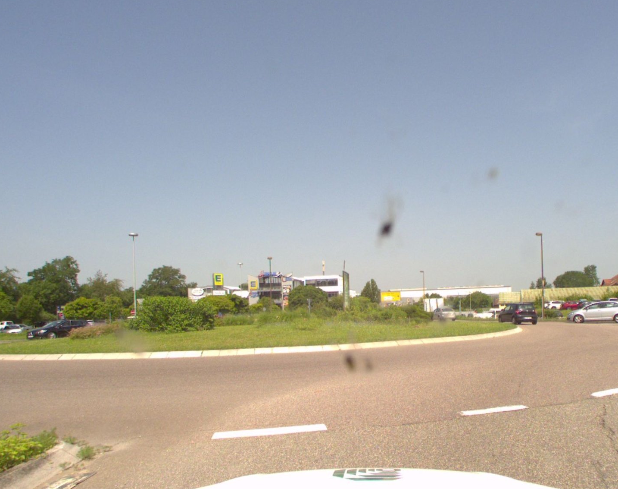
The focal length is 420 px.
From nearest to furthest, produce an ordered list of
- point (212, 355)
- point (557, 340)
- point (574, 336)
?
point (212, 355) < point (557, 340) < point (574, 336)

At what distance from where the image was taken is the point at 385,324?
18.7 meters

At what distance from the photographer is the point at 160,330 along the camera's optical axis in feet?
65.2

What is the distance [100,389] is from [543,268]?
3863 cm

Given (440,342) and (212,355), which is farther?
(440,342)

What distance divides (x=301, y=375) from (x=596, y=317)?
28.0m

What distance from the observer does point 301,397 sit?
6.61 metres

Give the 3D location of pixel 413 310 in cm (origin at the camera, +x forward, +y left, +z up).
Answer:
(2852, -743, -455)

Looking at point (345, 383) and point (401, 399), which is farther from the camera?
point (345, 383)

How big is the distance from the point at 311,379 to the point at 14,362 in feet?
34.3

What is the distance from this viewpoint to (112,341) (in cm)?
1782

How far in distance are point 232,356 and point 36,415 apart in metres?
5.75

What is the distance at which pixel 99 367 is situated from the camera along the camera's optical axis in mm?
11350

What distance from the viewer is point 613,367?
8035 mm

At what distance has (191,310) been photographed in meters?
21.0

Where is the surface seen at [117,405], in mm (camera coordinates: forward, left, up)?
(6837, 3048, -2568)

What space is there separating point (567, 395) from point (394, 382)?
287cm

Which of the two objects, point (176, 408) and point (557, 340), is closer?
point (176, 408)

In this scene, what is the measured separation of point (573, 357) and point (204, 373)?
895cm

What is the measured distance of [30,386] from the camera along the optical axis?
9.13 meters

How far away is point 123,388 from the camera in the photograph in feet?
27.1

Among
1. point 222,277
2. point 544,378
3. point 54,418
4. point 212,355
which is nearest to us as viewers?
point 54,418

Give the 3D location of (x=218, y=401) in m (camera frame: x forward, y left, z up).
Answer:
(6.65, 1.44, -2.48)
